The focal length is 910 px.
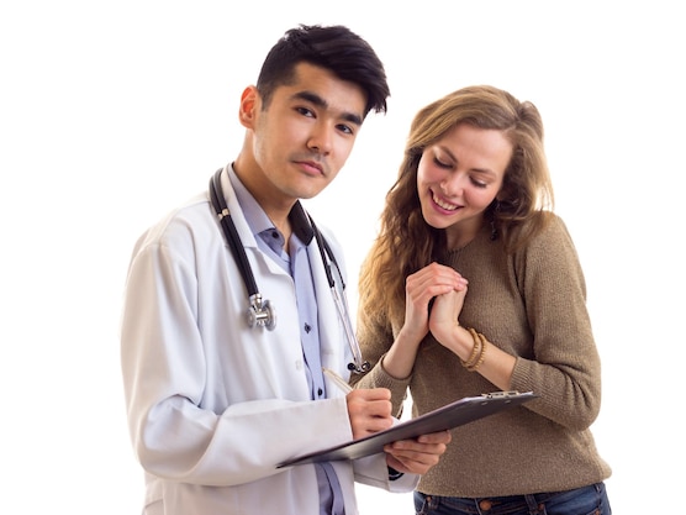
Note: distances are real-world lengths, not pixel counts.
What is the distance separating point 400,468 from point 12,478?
181cm

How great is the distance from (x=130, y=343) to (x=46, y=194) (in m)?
1.73

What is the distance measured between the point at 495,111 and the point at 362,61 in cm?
44

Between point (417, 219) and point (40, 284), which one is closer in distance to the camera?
point (417, 219)

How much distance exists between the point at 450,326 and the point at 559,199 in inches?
61.6

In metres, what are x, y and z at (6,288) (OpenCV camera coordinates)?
(-1.14, 0.10, 3.10)

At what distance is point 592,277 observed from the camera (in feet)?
11.0

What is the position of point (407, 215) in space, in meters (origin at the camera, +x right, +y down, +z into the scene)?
(0.16, -0.10, 2.21)

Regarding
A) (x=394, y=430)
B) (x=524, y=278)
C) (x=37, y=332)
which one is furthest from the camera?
(x=37, y=332)

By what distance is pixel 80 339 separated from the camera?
3188 mm

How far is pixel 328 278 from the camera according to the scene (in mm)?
1872

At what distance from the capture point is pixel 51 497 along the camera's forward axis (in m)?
3.14

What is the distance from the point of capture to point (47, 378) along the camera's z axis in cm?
314

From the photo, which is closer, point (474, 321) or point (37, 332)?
point (474, 321)

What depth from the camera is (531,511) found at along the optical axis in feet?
6.52

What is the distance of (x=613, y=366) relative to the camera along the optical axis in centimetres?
336

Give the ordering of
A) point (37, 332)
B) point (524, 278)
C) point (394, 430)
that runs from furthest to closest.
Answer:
1. point (37, 332)
2. point (524, 278)
3. point (394, 430)

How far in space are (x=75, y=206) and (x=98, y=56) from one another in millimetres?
522

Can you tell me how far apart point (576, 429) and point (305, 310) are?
0.65 metres

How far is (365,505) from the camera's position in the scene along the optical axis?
3370 millimetres

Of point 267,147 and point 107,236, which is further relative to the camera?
point 107,236

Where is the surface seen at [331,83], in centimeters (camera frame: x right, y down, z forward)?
(-2, -32, 169)

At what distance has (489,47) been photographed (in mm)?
3323
